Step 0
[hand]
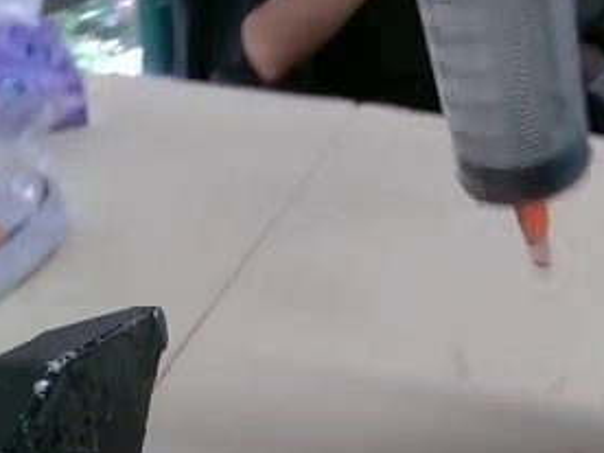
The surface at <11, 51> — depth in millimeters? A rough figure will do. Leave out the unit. 688
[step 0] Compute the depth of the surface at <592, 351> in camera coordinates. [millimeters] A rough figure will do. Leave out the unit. 443
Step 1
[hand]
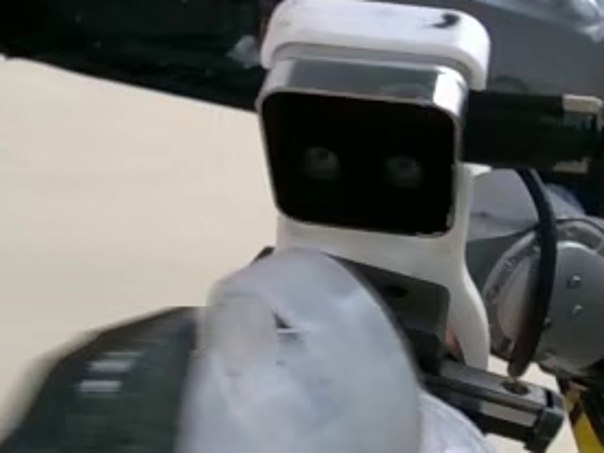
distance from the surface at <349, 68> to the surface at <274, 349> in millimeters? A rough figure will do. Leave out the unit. 94
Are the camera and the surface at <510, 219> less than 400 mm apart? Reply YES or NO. YES.
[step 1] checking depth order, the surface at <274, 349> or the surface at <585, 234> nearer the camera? surface at <274, 349>
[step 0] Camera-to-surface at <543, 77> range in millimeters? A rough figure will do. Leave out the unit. 265
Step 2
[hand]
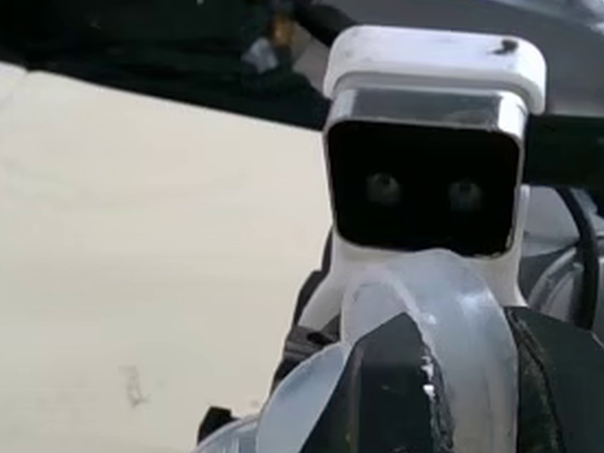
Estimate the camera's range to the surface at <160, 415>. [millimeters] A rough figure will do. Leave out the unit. 383
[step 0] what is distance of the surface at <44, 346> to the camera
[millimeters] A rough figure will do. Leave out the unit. 82
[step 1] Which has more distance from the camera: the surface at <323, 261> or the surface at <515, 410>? surface at <515, 410>
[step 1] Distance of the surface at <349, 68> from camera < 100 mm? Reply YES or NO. NO.
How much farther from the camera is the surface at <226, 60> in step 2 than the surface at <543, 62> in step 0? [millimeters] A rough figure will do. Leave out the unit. 804
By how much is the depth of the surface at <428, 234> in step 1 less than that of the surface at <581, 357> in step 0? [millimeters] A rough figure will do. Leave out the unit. 235
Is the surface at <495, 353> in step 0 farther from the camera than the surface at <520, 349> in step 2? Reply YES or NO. YES.
